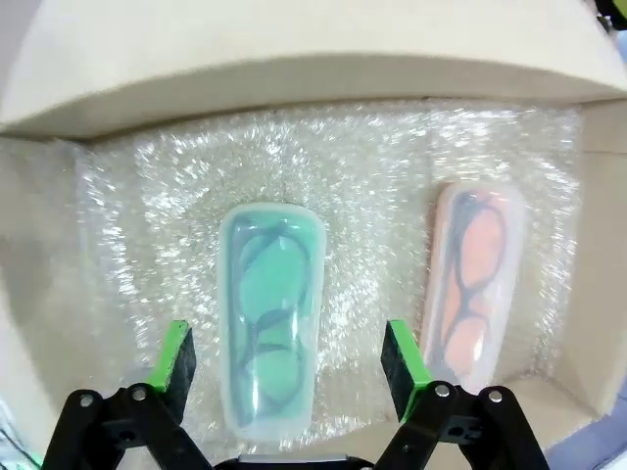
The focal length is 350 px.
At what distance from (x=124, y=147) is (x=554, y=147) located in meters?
0.295

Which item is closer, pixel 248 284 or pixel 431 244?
pixel 248 284

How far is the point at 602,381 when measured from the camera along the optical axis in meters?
0.198

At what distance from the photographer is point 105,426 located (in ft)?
0.256

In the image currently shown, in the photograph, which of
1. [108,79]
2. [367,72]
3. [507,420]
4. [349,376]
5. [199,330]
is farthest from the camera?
[349,376]

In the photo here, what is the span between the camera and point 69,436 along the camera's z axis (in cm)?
6.5

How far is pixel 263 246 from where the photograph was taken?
19.7 centimetres

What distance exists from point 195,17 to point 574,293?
314 mm

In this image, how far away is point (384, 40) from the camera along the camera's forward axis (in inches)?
4.56

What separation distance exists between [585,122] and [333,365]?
26.2cm

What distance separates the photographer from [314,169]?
0.206 m

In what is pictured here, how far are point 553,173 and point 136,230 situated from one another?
0.294 meters

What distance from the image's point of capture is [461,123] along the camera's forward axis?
21.0 centimetres

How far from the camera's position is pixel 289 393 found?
227 millimetres

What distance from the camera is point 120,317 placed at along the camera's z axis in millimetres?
191

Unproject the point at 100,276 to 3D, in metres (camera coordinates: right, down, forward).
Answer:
(-0.126, 0.021, 0.182)

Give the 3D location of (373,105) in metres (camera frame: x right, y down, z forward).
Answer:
(0.036, -0.081, 0.198)

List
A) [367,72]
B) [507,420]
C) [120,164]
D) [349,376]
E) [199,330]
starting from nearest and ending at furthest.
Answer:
[507,420] → [367,72] → [120,164] → [199,330] → [349,376]

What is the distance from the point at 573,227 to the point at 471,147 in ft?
0.377

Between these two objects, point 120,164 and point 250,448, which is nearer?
point 120,164

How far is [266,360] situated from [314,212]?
9.6 cm

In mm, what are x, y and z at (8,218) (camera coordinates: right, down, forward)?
(-135, -10, 114)

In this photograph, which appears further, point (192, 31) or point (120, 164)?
point (120, 164)
